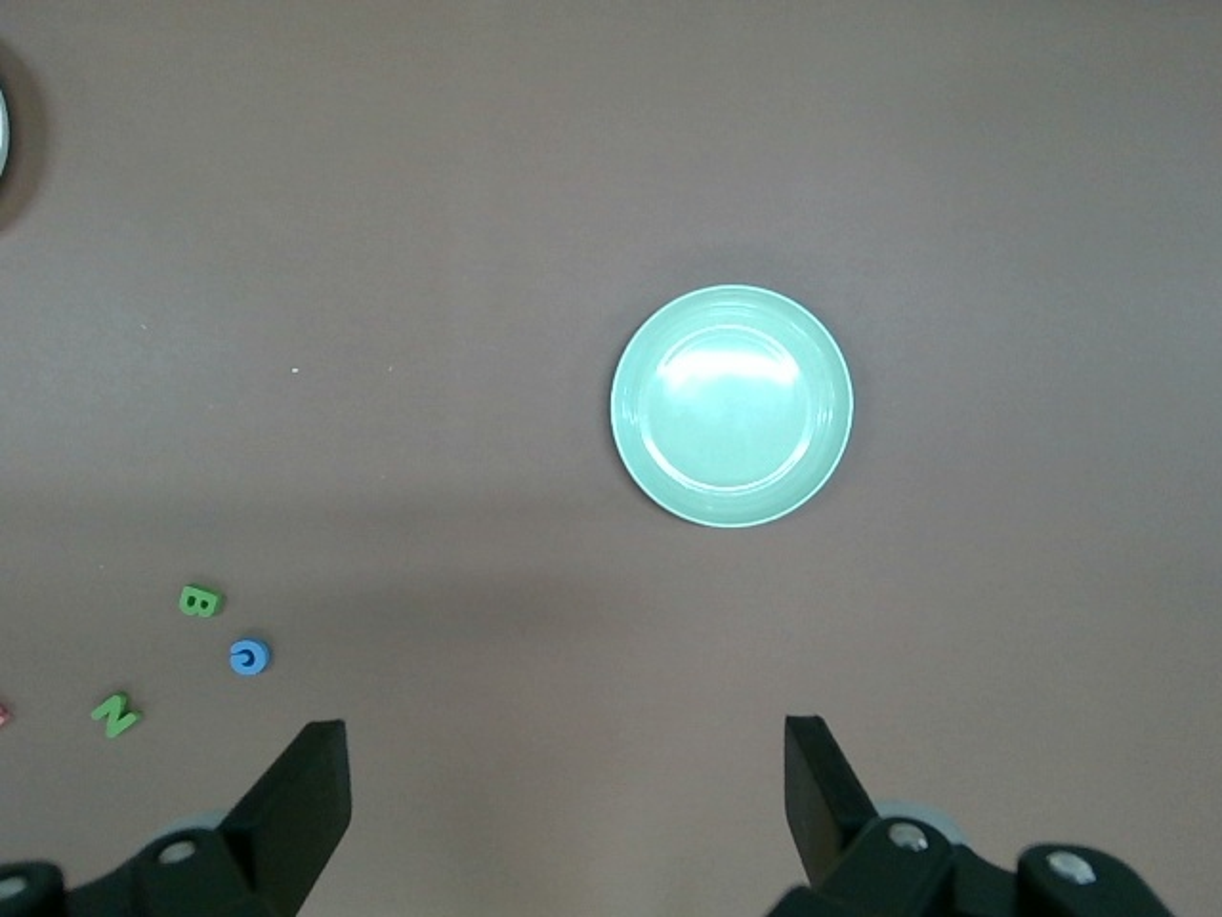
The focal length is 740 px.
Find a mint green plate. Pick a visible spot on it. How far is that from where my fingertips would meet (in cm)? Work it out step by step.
Where the fingertips would meet: at (566, 730), depth ~ 16.4 cm
Mint green plate: at (732, 390), depth ~ 62.3 cm
Ahead = object depth - fingertip depth = 62.3 - 16.4 = 45.9 cm
Right of the fingertips ~ 10.9 cm
Down from the fingertips ~ -11.9 cm
Distance = sqrt(ahead**2 + right**2 + down**2) = sqrt(45.9**2 + 10.9**2 + (-11.9)**2) = 48.7 cm
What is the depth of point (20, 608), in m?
0.646
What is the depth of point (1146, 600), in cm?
63.7
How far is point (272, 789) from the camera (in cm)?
11.9
